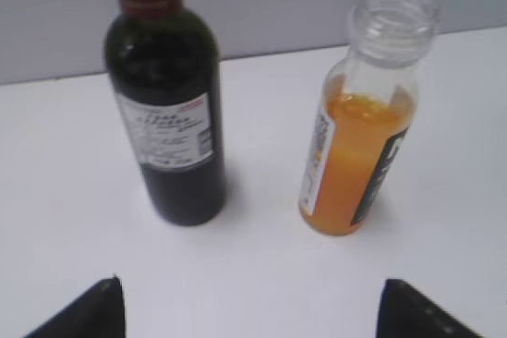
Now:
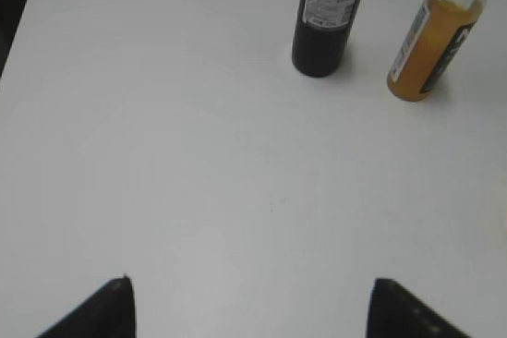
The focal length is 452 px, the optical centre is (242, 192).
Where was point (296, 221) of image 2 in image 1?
out of view
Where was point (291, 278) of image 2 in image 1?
out of view
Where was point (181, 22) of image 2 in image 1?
out of view
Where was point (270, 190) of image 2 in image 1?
out of view
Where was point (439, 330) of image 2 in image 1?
on the gripper
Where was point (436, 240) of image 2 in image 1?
out of view
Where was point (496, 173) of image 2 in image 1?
hidden
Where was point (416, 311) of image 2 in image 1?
on the gripper
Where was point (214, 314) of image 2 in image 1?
out of view
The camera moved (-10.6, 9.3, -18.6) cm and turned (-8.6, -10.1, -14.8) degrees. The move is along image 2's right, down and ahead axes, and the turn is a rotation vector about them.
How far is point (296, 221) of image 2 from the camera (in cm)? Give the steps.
In image 1: out of view, so can't triangulate
Depth ≈ 45.3 cm
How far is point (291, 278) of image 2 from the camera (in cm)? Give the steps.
In image 1: out of view, so can't triangulate
Depth ≈ 42.8 cm
